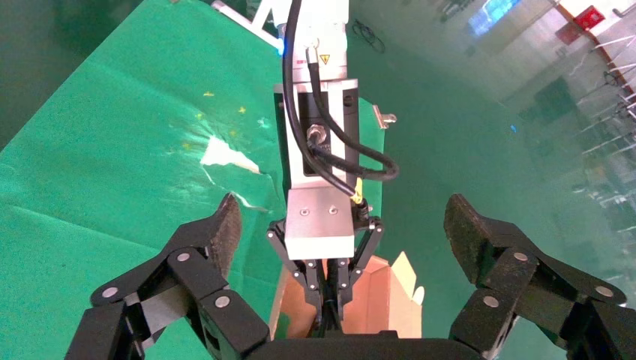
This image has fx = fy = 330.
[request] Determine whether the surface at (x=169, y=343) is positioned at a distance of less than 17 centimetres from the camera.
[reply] No
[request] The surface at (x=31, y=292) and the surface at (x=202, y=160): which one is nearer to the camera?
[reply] The surface at (x=31, y=292)
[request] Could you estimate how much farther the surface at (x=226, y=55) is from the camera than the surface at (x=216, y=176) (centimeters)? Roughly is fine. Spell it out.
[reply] Fourteen centimetres
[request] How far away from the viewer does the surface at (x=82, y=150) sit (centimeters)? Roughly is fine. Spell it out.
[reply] Forty-six centimetres
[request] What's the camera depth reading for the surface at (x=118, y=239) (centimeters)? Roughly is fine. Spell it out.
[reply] Forty-three centimetres
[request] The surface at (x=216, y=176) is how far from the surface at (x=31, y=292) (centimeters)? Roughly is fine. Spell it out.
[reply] Twenty-seven centimetres
